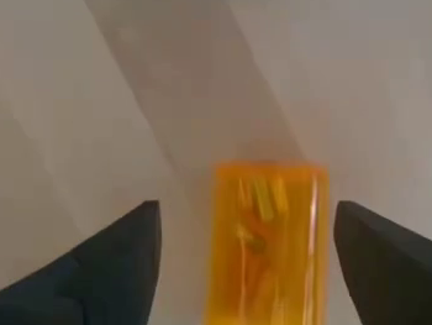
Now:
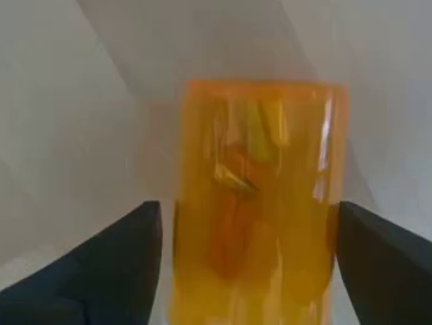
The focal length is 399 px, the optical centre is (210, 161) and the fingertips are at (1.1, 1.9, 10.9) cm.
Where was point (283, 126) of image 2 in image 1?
[283, 196]
